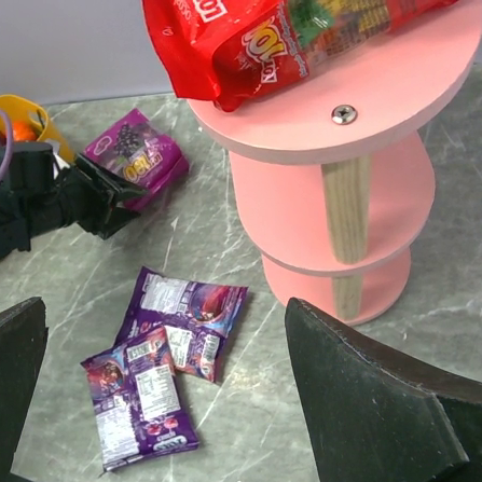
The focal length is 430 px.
### Which way should the camera pan to bring the purple candy bag at pixel 143,423 to the middle of the frame: left or right?
Left

### To hold on to the purple candy bag at pixel 143,423 for as long as possible while panning, which way should the camera go, right or left?
Left

### To hide the screw at pixel 345,113, which half of the photo should you cover, the left or right?
Right

### Would the screw at pixel 345,113 survive a crop that discards the left half of the image?
Yes

